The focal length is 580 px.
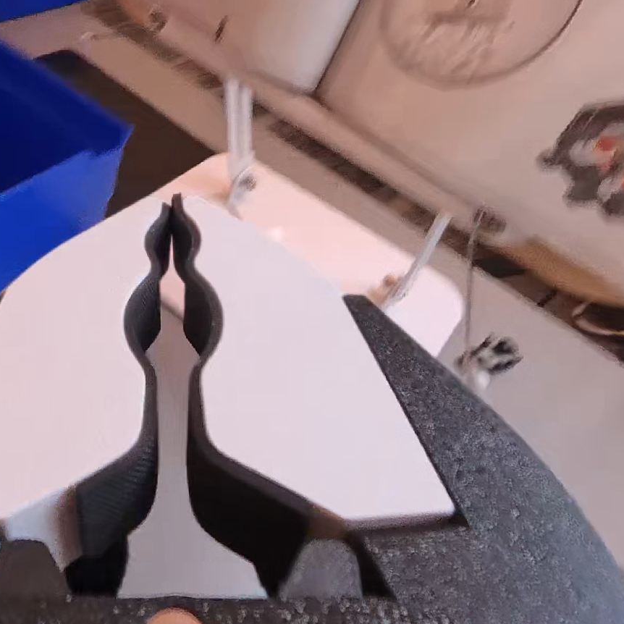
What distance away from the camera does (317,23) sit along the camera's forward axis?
24.5cm

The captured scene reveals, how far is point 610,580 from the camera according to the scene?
0.07m

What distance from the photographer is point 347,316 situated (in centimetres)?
9.6

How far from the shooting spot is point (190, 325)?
108 mm

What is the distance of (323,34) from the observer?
248 mm

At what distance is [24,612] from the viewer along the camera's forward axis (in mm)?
51
